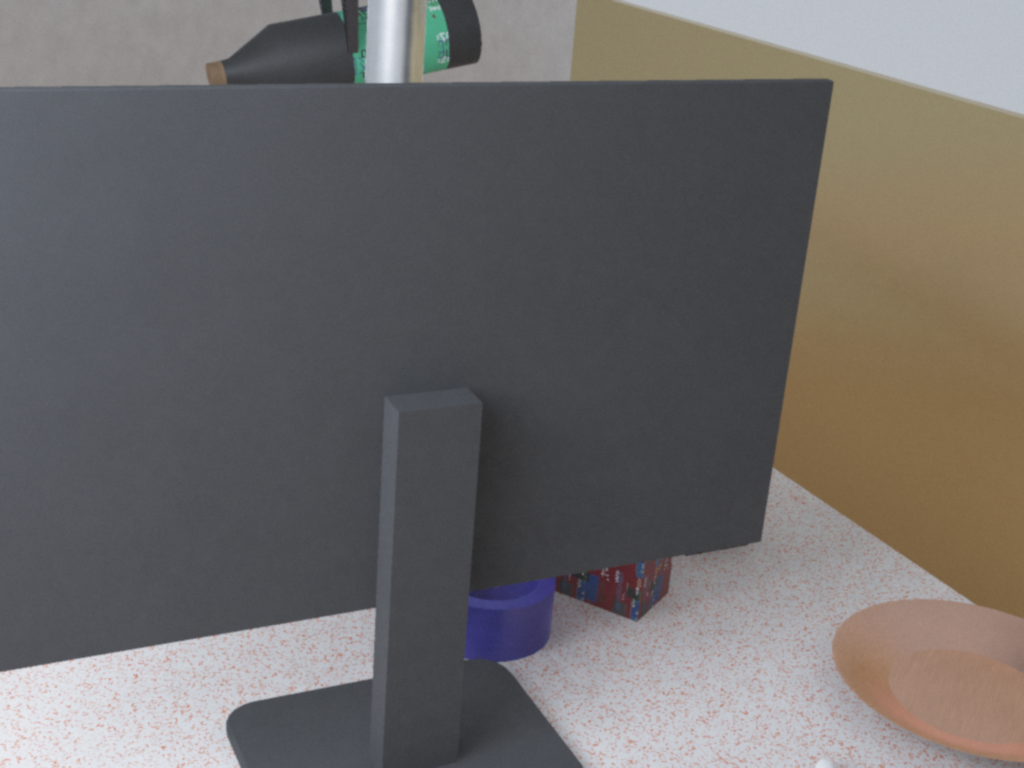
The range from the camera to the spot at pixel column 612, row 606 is 1190 mm.
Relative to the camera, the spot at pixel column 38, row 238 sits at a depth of 749 mm.
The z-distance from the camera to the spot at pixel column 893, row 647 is 1160 mm.
